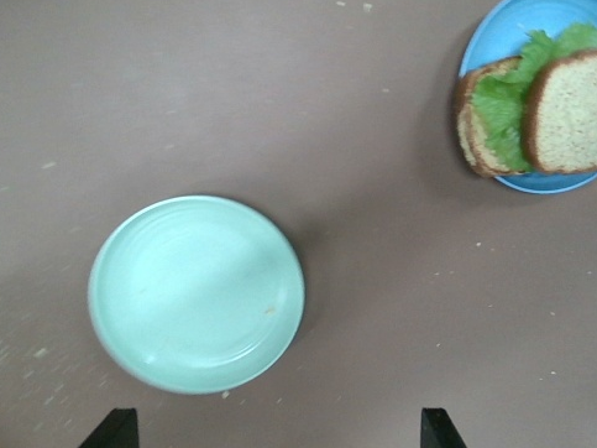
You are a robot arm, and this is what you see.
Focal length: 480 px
how much further does the gripper need to advance to be level with the top slice seen at (591, 109)
Around 27.0 cm.
How far across, left or right, is the lettuce leaf seen at (518, 97) from the jaws?
Right 19.3 cm.
What's the left-right separation from the fingertips to the top slice seen at (591, 109)?
Right 25.7 cm.
What is the up/down distance the TCP must travel in the tool frame to align with the top slice seen at (591, 109)?
Up 15.1 cm.
